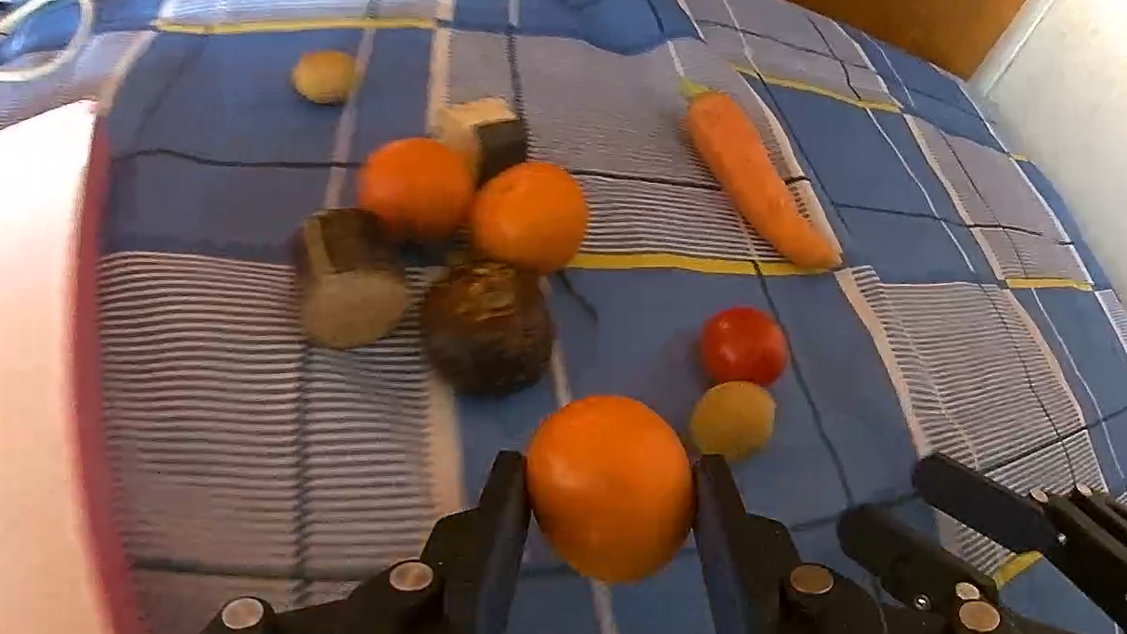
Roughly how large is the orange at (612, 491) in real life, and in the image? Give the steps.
Actual size ≈ 3.9 cm
Endpoints: (588, 396), (634, 579)
Size in pixels = √((634 − 588)² + (579 − 396)²) = 189 px
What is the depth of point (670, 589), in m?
0.15
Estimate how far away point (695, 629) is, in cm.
14.4
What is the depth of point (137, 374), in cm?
13.2
